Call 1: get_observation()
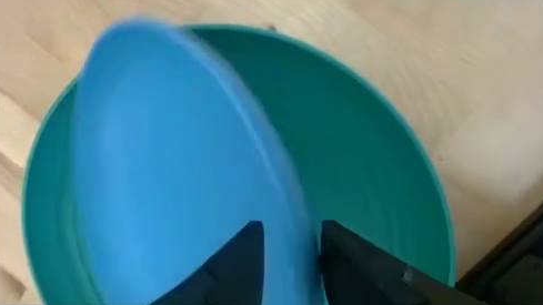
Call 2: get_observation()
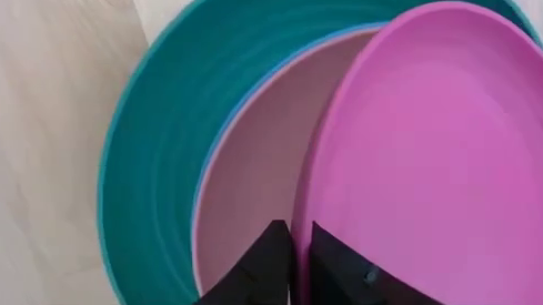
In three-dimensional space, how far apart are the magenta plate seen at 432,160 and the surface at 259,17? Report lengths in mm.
99

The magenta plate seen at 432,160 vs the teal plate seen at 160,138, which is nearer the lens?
magenta plate

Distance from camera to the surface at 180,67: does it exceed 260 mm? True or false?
false

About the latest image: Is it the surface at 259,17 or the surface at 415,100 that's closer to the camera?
surface at 415,100

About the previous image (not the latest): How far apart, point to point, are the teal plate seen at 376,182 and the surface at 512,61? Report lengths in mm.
96

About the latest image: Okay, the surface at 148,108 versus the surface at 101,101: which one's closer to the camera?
surface at 148,108

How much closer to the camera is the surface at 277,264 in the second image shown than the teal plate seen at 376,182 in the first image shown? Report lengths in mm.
131

